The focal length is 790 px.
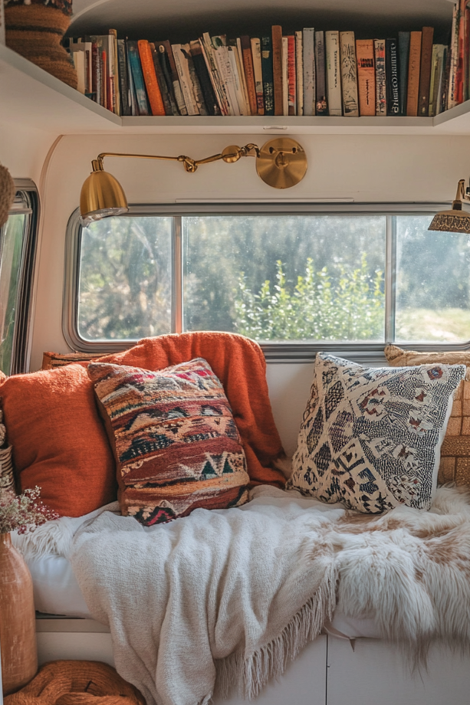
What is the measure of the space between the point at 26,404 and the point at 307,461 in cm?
100

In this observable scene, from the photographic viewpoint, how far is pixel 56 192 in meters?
3.26

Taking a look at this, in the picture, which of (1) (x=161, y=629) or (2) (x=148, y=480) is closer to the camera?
(1) (x=161, y=629)

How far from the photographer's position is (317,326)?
10.8ft

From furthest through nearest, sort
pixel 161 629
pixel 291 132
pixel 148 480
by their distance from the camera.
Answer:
pixel 291 132 > pixel 148 480 > pixel 161 629

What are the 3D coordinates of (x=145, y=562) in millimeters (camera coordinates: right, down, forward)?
(-258, 606, 2278)

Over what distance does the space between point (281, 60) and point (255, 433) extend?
139 centimetres

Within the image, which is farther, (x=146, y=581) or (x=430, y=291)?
(x=430, y=291)

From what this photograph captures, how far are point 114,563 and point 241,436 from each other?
0.89 meters

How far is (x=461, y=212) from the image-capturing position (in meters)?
2.94

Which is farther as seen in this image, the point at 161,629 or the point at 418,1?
the point at 418,1

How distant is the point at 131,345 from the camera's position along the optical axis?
3.29 meters

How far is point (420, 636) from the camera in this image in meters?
2.17

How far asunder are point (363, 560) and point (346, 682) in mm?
359

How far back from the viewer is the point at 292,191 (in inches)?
126

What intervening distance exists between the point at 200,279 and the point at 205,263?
0.23 ft

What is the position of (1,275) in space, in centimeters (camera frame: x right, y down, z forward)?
(-86, -29, 298)

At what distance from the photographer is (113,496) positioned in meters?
2.79

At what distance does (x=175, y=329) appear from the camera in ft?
10.8

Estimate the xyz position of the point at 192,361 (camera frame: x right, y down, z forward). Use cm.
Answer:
(-16, 3, 304)

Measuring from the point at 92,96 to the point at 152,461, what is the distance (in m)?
1.32

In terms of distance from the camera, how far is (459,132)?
3.01 metres

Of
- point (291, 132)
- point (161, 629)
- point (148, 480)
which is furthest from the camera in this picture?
point (291, 132)
